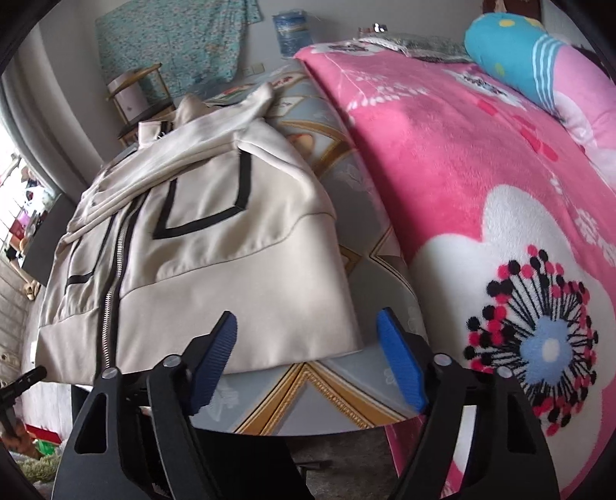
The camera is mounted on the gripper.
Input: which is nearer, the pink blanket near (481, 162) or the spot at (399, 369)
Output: It's the spot at (399, 369).
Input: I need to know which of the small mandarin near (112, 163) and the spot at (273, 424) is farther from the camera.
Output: I can't spot any small mandarin.
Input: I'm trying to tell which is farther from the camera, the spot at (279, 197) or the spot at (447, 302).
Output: Probably the spot at (279, 197).
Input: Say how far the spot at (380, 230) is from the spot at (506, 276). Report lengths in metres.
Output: About 0.102 m, straight-line.
